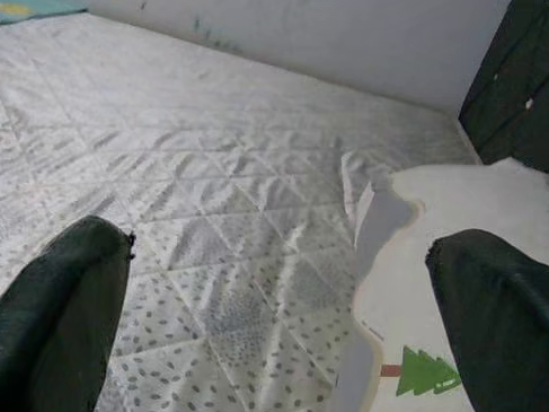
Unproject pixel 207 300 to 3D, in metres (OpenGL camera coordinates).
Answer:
(-0.071, -0.101, -0.483)

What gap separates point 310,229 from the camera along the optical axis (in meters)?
0.664

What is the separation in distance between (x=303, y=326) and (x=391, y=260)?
0.122 m

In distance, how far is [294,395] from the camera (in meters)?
0.411

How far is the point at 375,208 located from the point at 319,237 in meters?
0.102

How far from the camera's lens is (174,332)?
433 mm

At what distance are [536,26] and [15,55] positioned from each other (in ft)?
3.600

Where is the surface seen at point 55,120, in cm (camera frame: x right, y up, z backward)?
(-36.5, 14.3, -75.5)

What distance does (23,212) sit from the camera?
527mm

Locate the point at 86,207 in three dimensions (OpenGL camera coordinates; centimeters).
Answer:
(-23.6, -0.2, -56.7)

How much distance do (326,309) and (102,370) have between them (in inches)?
18.12

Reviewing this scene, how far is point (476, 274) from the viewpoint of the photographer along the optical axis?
0.086 metres

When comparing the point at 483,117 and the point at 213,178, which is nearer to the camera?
the point at 213,178

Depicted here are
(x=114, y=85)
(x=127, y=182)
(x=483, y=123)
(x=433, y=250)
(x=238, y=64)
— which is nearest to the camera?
(x=433, y=250)

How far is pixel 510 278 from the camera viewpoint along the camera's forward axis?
0.256ft

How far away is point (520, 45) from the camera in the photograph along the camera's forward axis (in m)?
1.062

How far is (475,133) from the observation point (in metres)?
1.147

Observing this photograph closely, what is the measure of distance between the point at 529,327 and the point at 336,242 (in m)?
0.584

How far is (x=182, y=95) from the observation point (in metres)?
0.997

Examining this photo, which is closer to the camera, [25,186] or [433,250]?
[433,250]

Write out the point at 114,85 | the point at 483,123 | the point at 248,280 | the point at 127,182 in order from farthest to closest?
the point at 483,123, the point at 114,85, the point at 127,182, the point at 248,280

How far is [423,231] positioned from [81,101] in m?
0.669

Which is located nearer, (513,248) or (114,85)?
(513,248)
